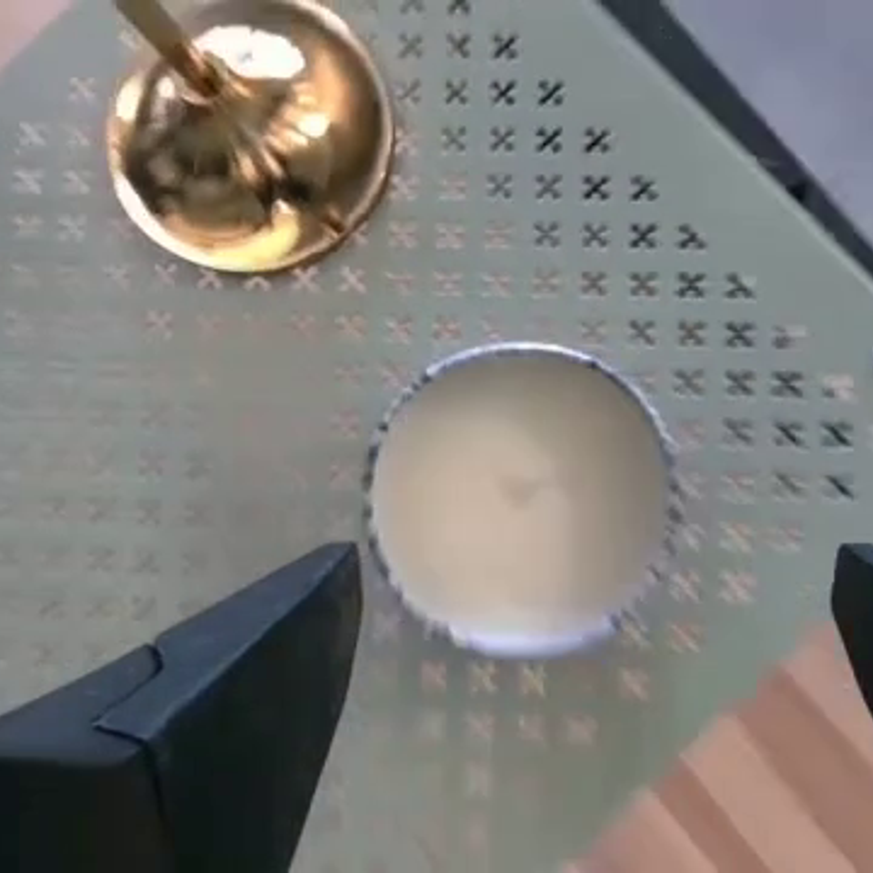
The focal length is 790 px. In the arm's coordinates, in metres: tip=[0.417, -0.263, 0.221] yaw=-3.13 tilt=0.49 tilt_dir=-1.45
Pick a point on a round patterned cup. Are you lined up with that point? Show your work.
Round patterned cup: pixel (520, 476)
Spot straight below the gripper: (609, 562)
Error right in the image ≈ -0.018 m
Error up in the image ≈ 0.016 m
Image right, in the arm's axes = (cos(yaw), sin(yaw)) = (cos(-3.13), sin(-3.13)) = (-1.000, -0.012)
Image up, in the arm's axes = (-sin(yaw), cos(yaw)) = (0.012, -1.000)
Move = error right × image right + error up × image up = -0.018 × (-1.000, -0.012) + 0.016 × (0.012, -1.000) = (0.018, -0.016) m
Goal = tip + move = (0.417, -0.263) + (0.018, -0.016) = (0.435, -0.279) m
Distance to move = √(0.018² + (-0.016)²) = 0.024 m
Lined up (within 0.02 m)? 0.024 ≥ 0.02, so no
